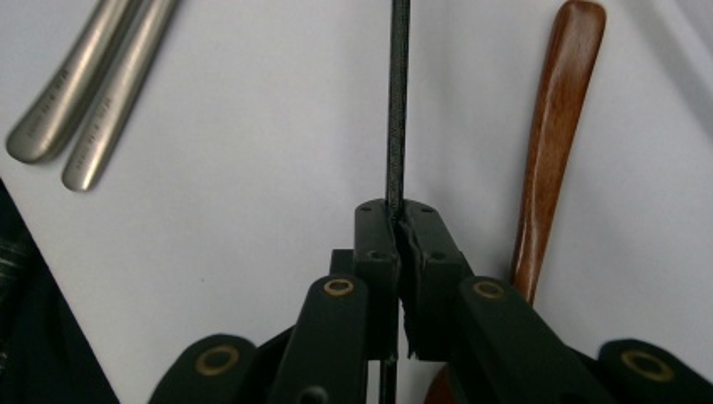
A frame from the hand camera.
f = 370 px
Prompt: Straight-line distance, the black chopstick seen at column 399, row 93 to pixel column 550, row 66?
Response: Approx. 2.8 inches

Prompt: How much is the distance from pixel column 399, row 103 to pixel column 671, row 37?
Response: Approx. 4.3 inches

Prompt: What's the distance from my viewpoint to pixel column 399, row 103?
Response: Approx. 3.3 inches

